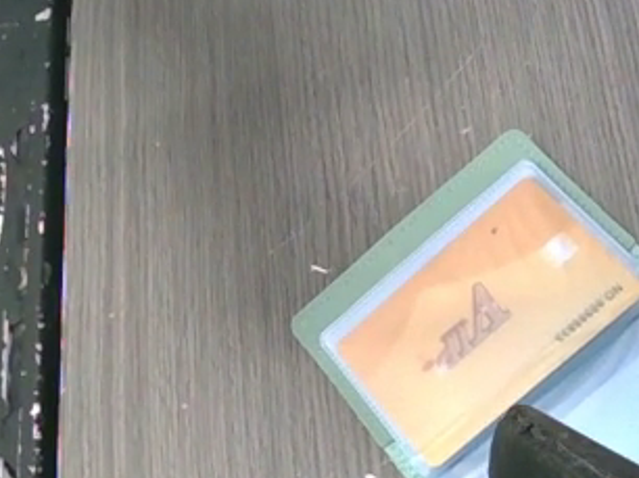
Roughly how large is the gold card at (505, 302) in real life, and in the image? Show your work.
Actual size ≈ 8.6 cm
Edges: (381, 407), (590, 231)
Size in the image = √((590 − 381)² + (407 − 231)²) = 273 px
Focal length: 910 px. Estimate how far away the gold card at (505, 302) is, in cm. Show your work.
Distance from the camera = focal length × actual size ÷ size in the image = 910 × 8.6 ÷ 273 = 28.7 cm
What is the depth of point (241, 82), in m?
0.37
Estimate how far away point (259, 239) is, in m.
0.35
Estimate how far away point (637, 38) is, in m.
0.30
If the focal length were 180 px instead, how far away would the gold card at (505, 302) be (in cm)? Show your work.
Distance from the camera = focal length × actual size ÷ size in the image = 180 × 8.6 ÷ 273 = 5.7 cm
